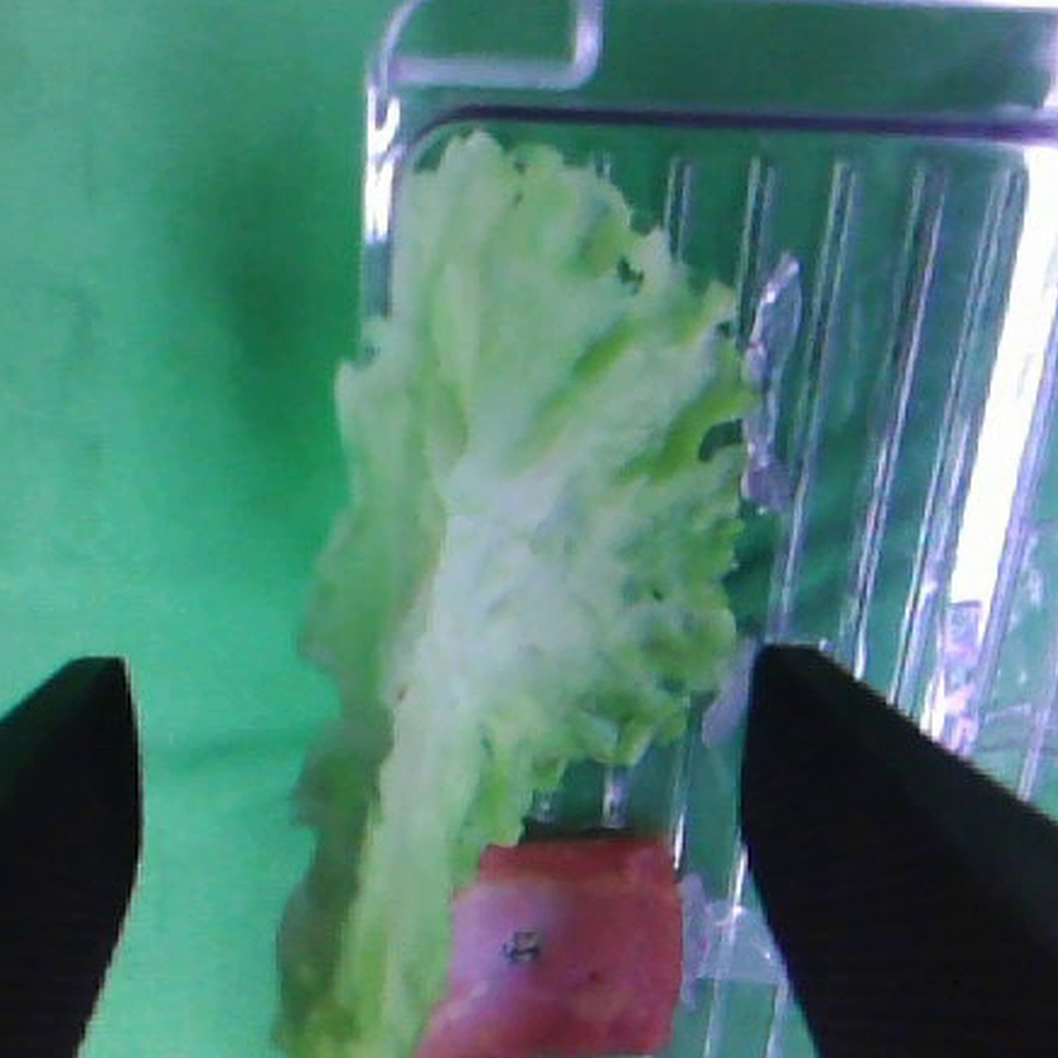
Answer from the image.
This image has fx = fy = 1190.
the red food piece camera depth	200 millimetres
